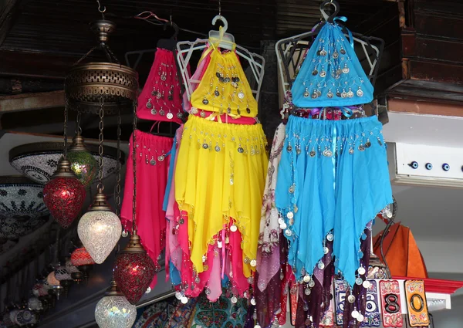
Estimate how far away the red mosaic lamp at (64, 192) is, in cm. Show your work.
Endpoints: (62, 156), (65, 227)
Actual size ≈ 29.1 cm
Size in the image = sqrt((65 - 62)^2 + (227 - 156)^2) = 71 px
Focal length ≈ 700 px
Depth = focal length * actual size / size in the image = 700 * 29.1 / 71 = 286.9 cm
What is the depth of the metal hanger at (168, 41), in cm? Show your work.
Endpoints: (171, 15), (158, 48)
Actual size ≈ 17.4 cm
Size in the image = sqrt((171 - 158)^2 + (48 - 15)^2) = 35 px
Depth = focal length * actual size / size in the image = 700 * 17.4 / 35 = 348.0 cm
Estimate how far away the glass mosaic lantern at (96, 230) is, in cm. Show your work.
Endpoints: (100, 188), (98, 264)
Actual size ≈ 30.8 cm
Size in the image = sqrt((100 - 98)^2 + (264 - 188)^2) = 76 px
Depth = focal length * actual size / size in the image = 700 * 30.8 / 76 = 283.7 cm
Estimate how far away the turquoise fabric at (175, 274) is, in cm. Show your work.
Endpoints: (170, 260), (174, 286)
Actual size ≈ 11.7 cm
Size in the image = sqrt((174 - 170)^2 + (286 - 260)^2) = 26 px
Depth = focal length * actual size / size in the image = 700 * 11.7 / 26 = 315.0 cm
